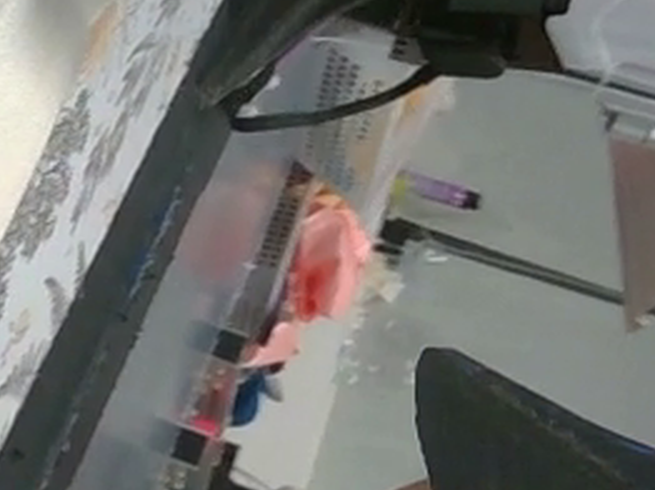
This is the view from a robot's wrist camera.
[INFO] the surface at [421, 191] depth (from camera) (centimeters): 323.9
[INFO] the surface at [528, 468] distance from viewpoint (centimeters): 11.3
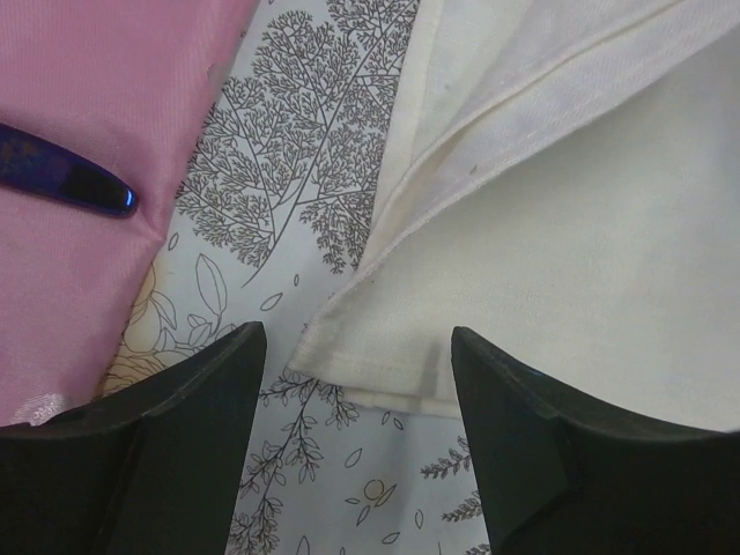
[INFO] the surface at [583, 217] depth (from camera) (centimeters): 18.4
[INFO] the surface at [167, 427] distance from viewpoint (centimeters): 7.7
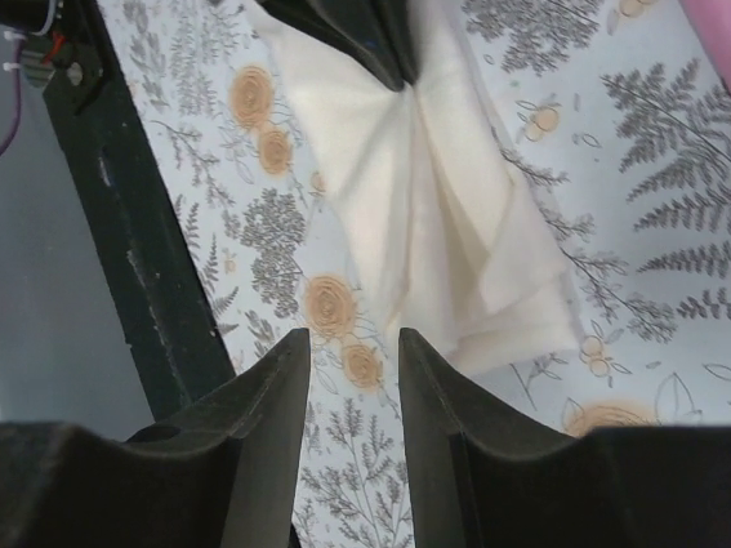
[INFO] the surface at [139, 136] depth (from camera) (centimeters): 40.7
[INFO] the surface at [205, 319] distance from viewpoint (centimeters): 39.1
